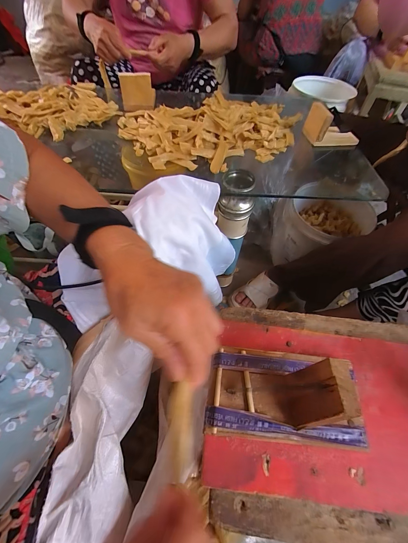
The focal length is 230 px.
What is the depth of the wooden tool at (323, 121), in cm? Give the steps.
Opposite edges: (313, 102), (357, 145)
Actual size parallel to the image plane ≈ 14.5 cm
Size in the image = √((357 - 313)² + (145 - 102)²) = 62 px
Depth = focal length · actual size / size in the image = 230 · 14.5 / 62 = 53.8 cm
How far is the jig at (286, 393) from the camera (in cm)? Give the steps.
Opposite edges: (209, 393), (361, 410)
Actual size parallel to the image plane ≈ 14.5 cm
Size in the image = √((361 - 209)² + (410 - 393)²) = 153 px
Depth = focal length · actual size / size in the image = 230 · 14.5 / 153 = 21.8 cm
